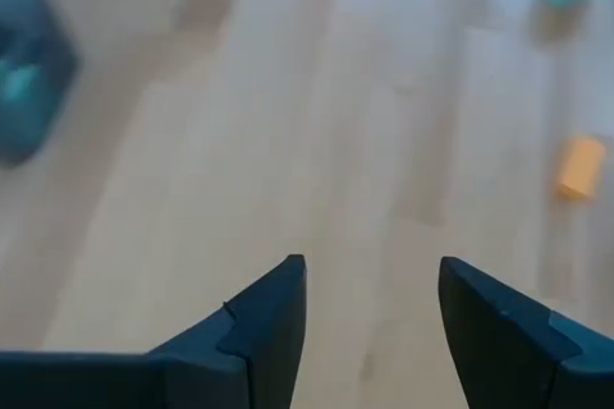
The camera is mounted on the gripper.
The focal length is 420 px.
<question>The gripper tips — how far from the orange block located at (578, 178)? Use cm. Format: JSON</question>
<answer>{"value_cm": 36.2}</answer>
